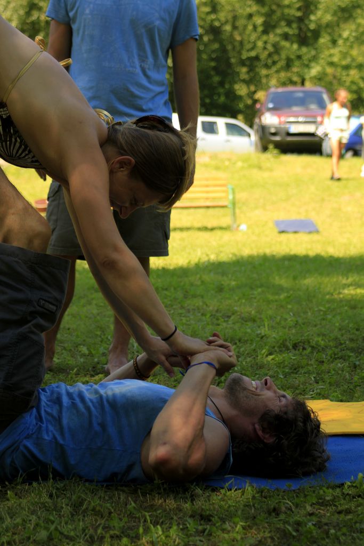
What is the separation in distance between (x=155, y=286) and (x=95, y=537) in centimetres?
519

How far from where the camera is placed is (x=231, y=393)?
3.19 metres

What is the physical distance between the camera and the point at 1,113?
3.04 m

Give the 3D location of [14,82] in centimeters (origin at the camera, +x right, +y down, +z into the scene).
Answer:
(-67, -76, 292)

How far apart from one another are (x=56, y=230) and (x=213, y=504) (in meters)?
2.28

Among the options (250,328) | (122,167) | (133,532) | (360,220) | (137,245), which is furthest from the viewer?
(360,220)

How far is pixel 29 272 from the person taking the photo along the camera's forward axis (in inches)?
114

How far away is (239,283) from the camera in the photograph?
7594mm

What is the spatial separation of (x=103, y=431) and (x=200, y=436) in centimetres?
42

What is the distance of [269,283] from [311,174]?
984cm

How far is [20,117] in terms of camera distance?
9.60 feet

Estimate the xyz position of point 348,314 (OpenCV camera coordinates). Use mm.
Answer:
(1383, 348, 6082)

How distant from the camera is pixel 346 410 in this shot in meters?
3.95

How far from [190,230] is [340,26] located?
27.2 meters

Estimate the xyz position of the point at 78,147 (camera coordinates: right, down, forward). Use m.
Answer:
(-0.40, -0.49, 2.83)

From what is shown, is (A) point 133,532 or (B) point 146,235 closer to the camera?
(A) point 133,532

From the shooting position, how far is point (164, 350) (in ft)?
10.3

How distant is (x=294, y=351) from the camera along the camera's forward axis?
5.12 metres

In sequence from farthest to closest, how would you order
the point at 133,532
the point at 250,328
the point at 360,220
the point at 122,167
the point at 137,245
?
the point at 360,220 → the point at 250,328 → the point at 137,245 → the point at 122,167 → the point at 133,532

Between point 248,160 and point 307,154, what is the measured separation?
8.88ft

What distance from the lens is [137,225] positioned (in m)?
4.48

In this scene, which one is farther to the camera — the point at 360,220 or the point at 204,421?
the point at 360,220

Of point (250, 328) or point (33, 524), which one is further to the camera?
point (250, 328)
